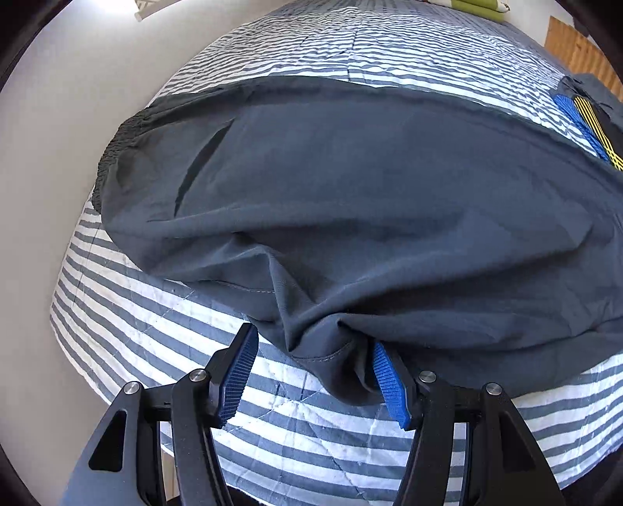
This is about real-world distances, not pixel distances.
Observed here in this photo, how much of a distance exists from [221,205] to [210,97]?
0.568 feet

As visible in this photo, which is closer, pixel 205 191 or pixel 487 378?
pixel 487 378

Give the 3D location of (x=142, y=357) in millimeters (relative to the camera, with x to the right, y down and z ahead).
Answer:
(-162, 90, 171)

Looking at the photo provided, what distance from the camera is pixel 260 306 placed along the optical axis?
14.3cm

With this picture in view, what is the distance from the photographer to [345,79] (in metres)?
0.251

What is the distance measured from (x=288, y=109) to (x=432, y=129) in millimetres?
134

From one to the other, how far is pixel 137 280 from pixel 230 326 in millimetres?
133

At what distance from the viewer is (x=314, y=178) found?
165mm

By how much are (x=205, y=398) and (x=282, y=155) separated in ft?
0.573

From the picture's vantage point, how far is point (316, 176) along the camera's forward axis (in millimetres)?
165

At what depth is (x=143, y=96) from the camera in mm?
319

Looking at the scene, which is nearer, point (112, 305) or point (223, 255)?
point (223, 255)

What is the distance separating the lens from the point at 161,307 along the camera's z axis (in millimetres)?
185

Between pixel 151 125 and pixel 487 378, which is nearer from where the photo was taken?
pixel 487 378

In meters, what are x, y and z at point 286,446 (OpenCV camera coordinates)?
(-0.019, 0.131, 0.133)

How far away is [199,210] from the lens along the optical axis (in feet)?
0.597

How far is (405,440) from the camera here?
11.7 cm

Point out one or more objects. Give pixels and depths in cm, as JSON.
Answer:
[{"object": "pants", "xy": [350, 202], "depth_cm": 14.6}]
